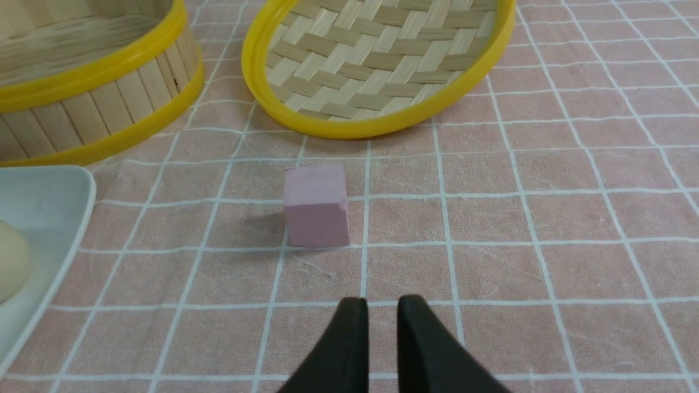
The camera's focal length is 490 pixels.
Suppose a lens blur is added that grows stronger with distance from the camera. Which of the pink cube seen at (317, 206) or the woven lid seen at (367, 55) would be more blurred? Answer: the woven lid
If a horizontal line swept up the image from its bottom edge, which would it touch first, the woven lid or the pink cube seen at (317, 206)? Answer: the pink cube
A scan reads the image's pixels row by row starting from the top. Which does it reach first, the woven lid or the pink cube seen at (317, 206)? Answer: the woven lid
